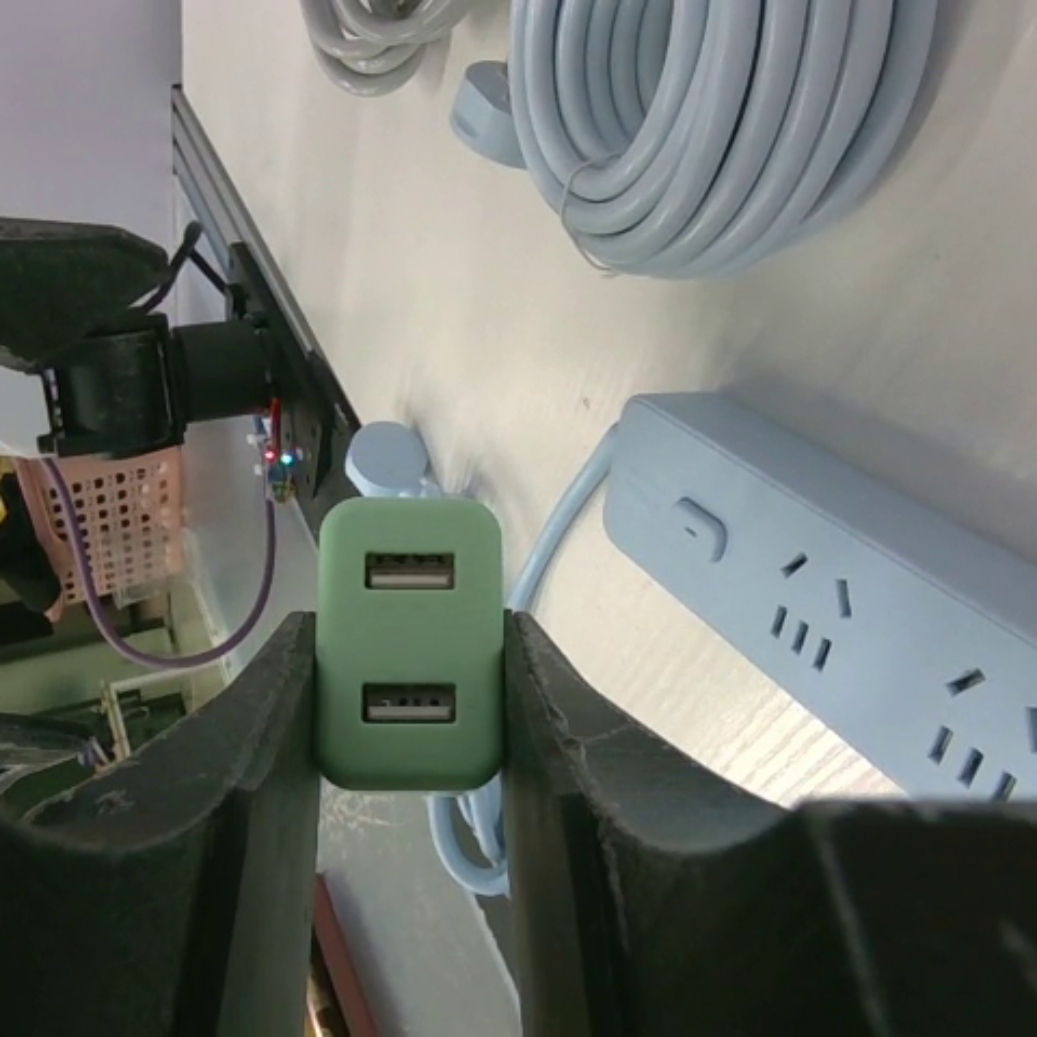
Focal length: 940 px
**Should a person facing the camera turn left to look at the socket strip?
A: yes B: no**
A

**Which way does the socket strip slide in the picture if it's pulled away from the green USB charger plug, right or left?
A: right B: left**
A

